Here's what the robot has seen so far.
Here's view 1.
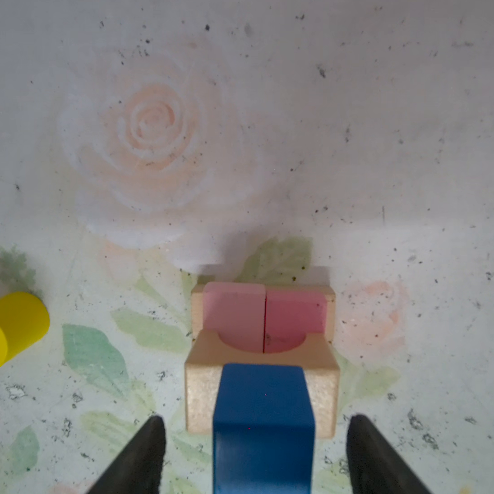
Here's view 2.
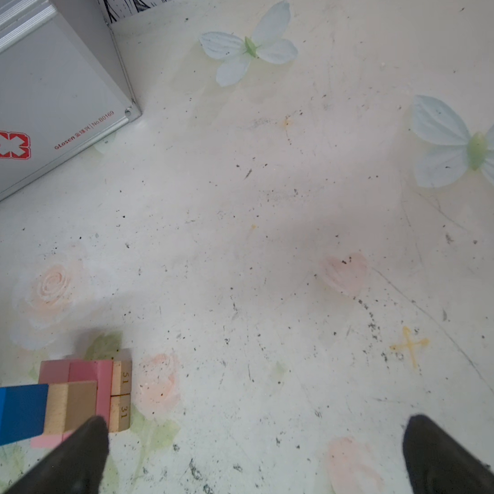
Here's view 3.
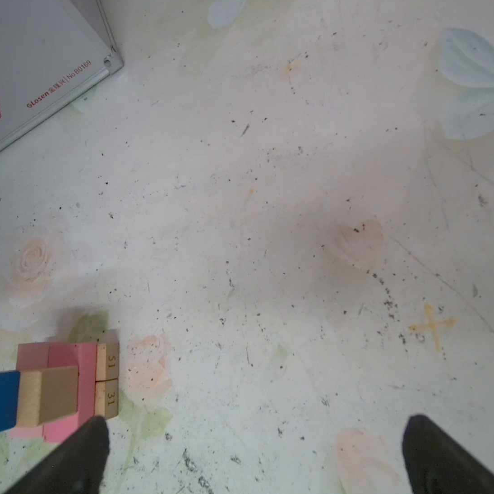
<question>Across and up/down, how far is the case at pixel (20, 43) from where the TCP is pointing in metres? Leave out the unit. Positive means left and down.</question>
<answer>+0.186, -0.123</answer>
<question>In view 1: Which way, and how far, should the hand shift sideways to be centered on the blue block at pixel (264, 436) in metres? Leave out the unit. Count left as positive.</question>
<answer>-0.003</answer>
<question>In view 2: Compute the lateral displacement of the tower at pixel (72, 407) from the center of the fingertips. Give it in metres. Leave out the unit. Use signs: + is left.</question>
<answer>+0.124</answer>
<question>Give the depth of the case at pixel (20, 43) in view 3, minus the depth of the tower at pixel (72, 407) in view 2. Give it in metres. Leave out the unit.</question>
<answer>0.038</answer>
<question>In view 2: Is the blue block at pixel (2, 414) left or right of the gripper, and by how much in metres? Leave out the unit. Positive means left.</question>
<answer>+0.146</answer>
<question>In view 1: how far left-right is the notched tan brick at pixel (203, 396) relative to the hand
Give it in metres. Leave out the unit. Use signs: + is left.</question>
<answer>+0.019</answer>
